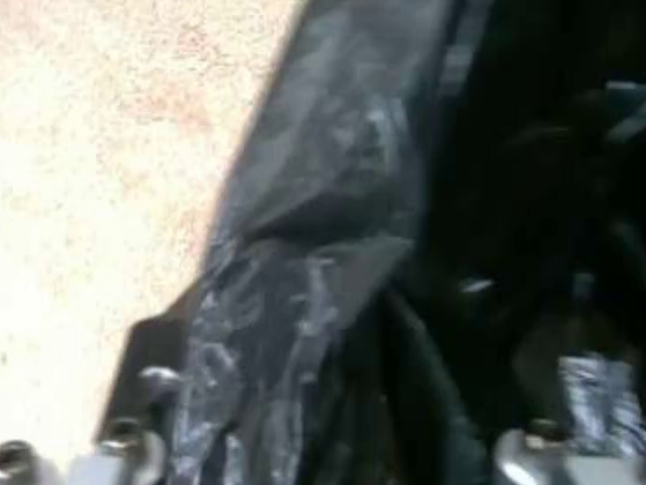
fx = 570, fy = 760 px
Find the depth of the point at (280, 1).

434 millimeters

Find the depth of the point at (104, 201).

369 millimeters

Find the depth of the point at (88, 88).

405 millimeters

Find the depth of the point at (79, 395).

319 millimeters

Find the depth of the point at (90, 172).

378 millimeters

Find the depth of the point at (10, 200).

368 millimeters

